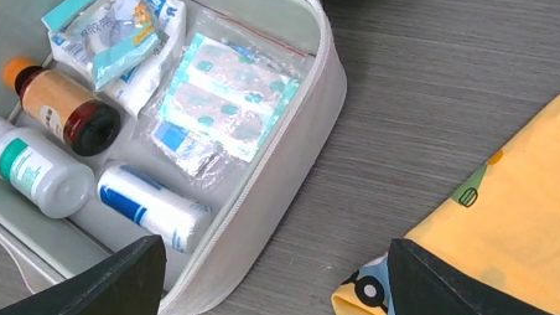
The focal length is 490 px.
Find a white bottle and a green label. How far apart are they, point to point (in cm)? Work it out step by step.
White bottle: at (58, 184), depth ≈ 34.6 cm
Green label: at (17, 146), depth ≈ 35.6 cm
Offset in the image plane ≈ 4.5 cm
Depth offset = 35.6 - 34.6 = 1.0 cm
Total distance = sqrt(offset in the image plane^2 + depth offset^2) = sqrt(4.5^2 + 1.0^2) = 4.6 cm
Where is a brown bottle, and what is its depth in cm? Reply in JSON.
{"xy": [83, 122], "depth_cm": 35.0}
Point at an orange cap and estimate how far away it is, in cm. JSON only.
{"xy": [20, 63], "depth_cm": 38.5}
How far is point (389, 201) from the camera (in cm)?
33.3
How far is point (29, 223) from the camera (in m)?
0.324
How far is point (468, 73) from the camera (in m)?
0.337
